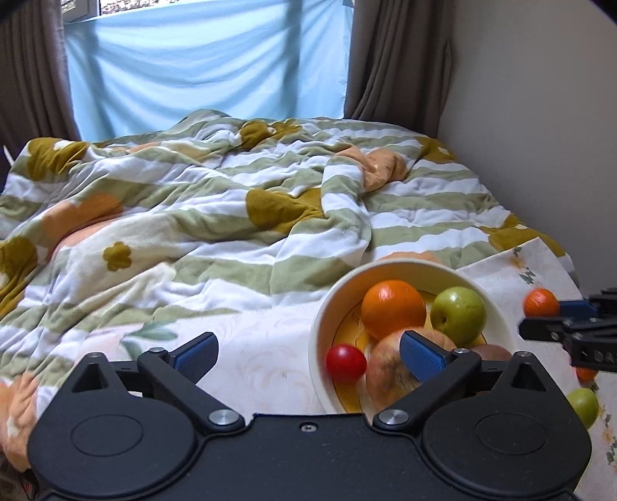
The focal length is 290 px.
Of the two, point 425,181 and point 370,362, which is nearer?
point 370,362

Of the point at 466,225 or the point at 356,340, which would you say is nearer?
the point at 356,340

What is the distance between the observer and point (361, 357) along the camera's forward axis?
0.662 ft

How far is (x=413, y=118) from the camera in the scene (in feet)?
3.844

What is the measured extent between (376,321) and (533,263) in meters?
0.301

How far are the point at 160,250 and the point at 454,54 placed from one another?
1309mm

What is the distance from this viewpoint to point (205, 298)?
0.462 m

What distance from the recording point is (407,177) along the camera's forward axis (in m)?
0.786

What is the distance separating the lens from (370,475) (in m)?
0.044

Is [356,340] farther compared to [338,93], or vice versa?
[338,93]

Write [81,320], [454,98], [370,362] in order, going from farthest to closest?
[454,98] > [81,320] > [370,362]

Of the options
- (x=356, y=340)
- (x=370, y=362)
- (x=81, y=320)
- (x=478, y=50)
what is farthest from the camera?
(x=478, y=50)

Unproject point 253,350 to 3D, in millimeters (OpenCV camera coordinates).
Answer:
(-46, 69, 233)

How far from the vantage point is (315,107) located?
122.9 centimetres

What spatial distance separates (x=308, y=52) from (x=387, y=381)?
4.388 feet

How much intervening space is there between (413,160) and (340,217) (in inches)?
19.10

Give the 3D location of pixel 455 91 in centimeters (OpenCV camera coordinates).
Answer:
(62.6, -75.8, 93.3)

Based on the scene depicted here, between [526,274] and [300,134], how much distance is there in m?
0.775

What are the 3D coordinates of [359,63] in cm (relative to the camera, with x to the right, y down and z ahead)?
(21.6, -87.3, 98.2)

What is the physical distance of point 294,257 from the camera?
48.5 centimetres

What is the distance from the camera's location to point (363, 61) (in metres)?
0.969

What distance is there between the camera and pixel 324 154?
807 mm

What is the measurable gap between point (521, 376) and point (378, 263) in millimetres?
188
